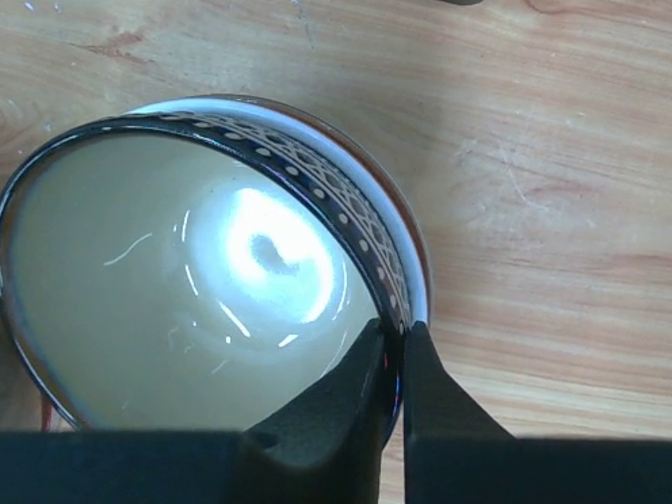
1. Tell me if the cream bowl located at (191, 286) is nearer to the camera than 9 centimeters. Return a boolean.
False
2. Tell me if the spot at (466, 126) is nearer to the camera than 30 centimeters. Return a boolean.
True
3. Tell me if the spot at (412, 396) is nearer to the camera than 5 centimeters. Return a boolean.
False
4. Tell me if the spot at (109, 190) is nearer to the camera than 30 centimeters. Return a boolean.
True
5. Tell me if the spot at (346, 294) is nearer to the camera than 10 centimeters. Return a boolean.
False
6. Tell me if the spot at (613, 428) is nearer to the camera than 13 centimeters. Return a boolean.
False
